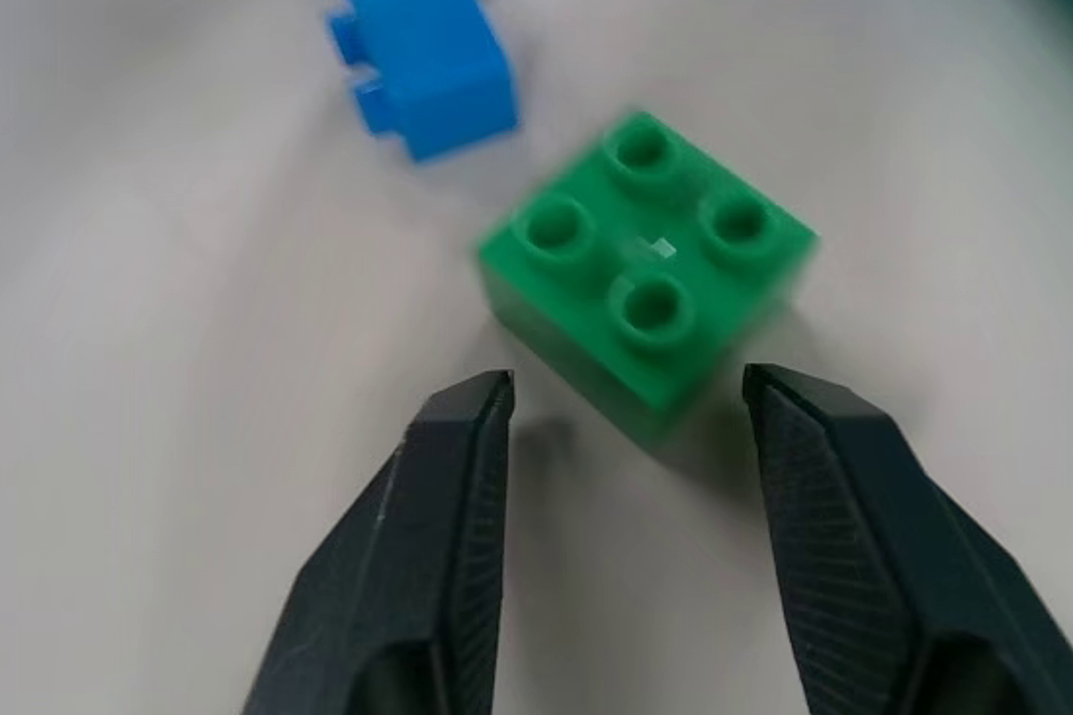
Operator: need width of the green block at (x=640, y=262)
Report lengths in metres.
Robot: 0.030 metres
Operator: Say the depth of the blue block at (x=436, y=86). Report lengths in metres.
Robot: 0.113 metres
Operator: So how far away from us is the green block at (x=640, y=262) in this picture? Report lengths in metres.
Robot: 0.093 metres
